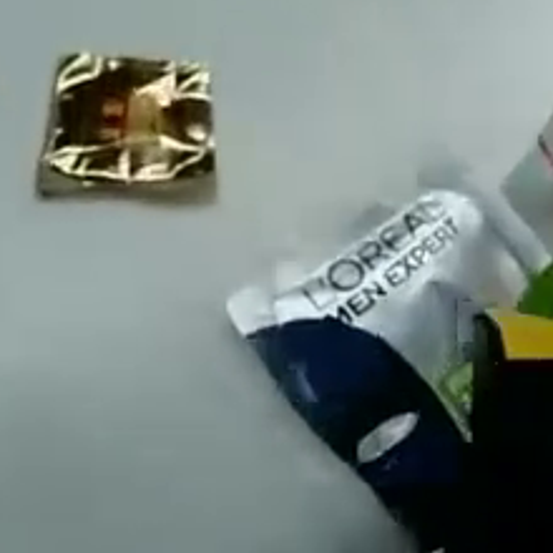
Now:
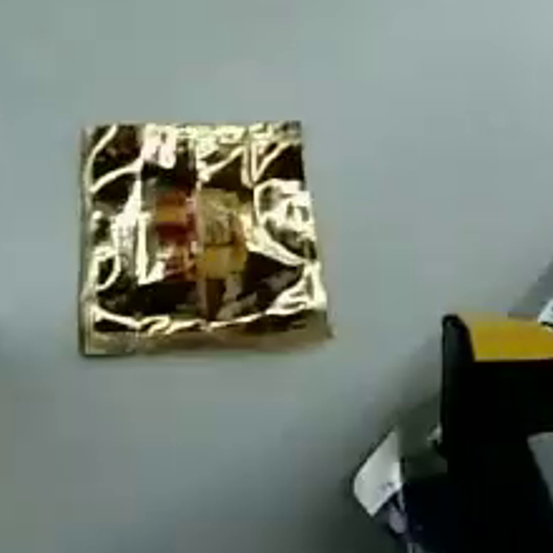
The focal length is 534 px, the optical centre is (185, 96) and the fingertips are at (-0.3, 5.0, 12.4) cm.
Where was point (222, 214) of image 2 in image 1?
[147, 110]
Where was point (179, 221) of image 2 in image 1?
[116, 112]
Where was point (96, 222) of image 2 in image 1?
[59, 112]
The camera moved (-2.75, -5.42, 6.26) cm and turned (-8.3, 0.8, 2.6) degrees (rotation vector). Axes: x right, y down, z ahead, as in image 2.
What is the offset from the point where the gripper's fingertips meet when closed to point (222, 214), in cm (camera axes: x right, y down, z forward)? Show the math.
In image 1: (147, 110)
Lens distortion: small
With the camera's turn undone = (147, 110) rotated by (8.3, -0.8, -2.6) degrees = (138, 34)
Disparity in y = 34 - 214 = -180 px
Pixels from centre = 34 - 96 = -62 px
Depth = (focal length · move down - pixels from centre · move ahead) / disparity = (534 · (-5.42) - (-62) · 6.26) / (-180) = (-2894.28 - (-388.12)) / (-180) = -2506.16 / (-180) = 13.9 cm
Right of the camera = (x - centre x) · depth / focal length = (222 - 185) · 13.9 / 534 = 1.0 cm
Down from the camera = (y - centre y) · depth / focal length = (214 - 96) · 13.9 / 534 = 3.1 cm
Offset = (right, down, depth) - fingertips = (1.0, 3.1, 13.9) - (-0.3, 5.0, 12.4) = (1.3, -1.9, 1.5) cm
Between the fingers? no
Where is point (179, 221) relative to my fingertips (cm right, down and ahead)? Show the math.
In image 1: (116, 112)
Lens distortion: small
With the camera's turn undone = (116, 112) rotated by (8.3, -0.8, -2.6) degrees = (107, 38)
Disparity in y = 38 - 221 = -183 px
Pixels from centre = 38 - 96 = -58 px
Depth = (focal length · move down - pixels from centre · move ahead) / disparity = (534 · (-5.42) - (-58) · 6.26) / (-183) = (-2894.28 - (-363.08)) / (-183) = -2531.2 / (-183) = 13.8 cm
Right of the camera = (x - centre x) · depth / focal length = (179 - 185) · 13.8 / 534 = -0.2 cm
Down from the camera = (y - centre y) · depth / focal length = (221 - 96) · 13.8 / 534 = 3.2 cm
Offset = (right, down, depth) - fingertips = (-0.2, 3.2, 13.8) - (-0.3, 5.0, 12.4) = (0.1, -1.8, 1.4) cm
Between the fingers? maybe
